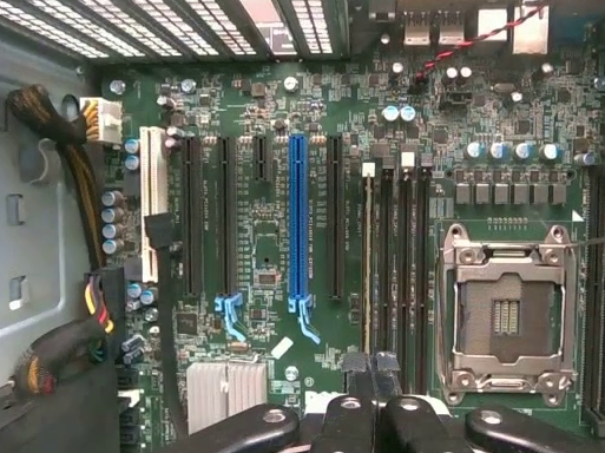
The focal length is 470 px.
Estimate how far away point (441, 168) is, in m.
0.261
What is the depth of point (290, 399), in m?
0.272
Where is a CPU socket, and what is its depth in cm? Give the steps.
Location: (512, 300)
Edges: (507, 391), (509, 241)
Apparent span = √((509 - 507)² + (391 - 241)²) = 150 px
True span ≈ 8.5 cm
Depth = focal length × true span / apparent span = 470 × 8.5 / 150 = 26.6 cm
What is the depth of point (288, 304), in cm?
26.9
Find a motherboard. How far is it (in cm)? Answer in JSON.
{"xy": [360, 207], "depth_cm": 26.4}
